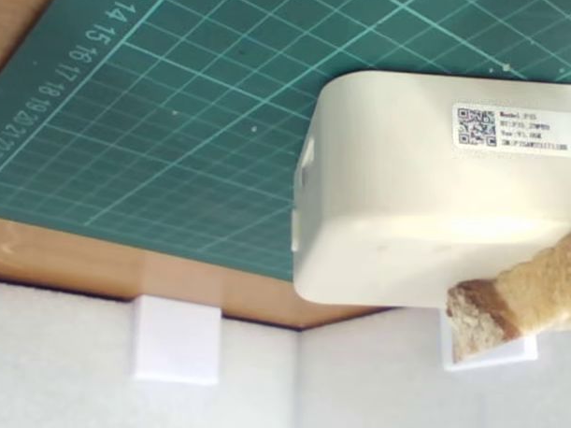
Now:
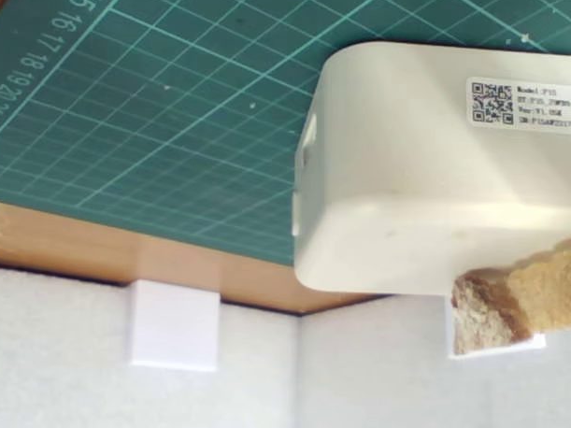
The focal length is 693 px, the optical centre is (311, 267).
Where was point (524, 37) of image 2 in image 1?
[506, 67]
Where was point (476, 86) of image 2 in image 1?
[461, 111]
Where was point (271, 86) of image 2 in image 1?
[272, 111]
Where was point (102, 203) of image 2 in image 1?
[110, 221]
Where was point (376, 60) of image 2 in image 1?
[369, 87]
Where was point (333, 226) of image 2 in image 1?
[329, 242]
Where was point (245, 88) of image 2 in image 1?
[247, 113]
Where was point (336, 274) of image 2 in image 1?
[333, 287]
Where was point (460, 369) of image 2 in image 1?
[455, 380]
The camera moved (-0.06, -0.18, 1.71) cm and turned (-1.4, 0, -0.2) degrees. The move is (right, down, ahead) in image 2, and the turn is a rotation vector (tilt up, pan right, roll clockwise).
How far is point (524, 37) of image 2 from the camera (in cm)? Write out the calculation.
In image 1: (506, 67)
Lens distortion: small
Corrected for the turn = (506, 67) rotated by (1.4, 0, 0.2) degrees = (508, 49)
Shift in x = 508 - 524 = -16 px
Pixels from centre = 508 - 311 = 197 px
Depth = (focal length * move right - pixels from centre * move ahead) / shift = (693 * (-0.06) - 197 * 1.71) / (-16) = (-41.58 - 336.87) / (-16) = -378.45 / (-16) = 23.7 cm
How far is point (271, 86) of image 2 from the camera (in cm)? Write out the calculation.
In image 1: (272, 111)
Lens distortion: small
Corrected for the turn = (272, 111) rotated by (1.4, 0, 0.2) degrees = (272, 93)
Shift in y = 93 - 86 = 7 px, too small to triangulate
Depth ≈ 27.0 cm
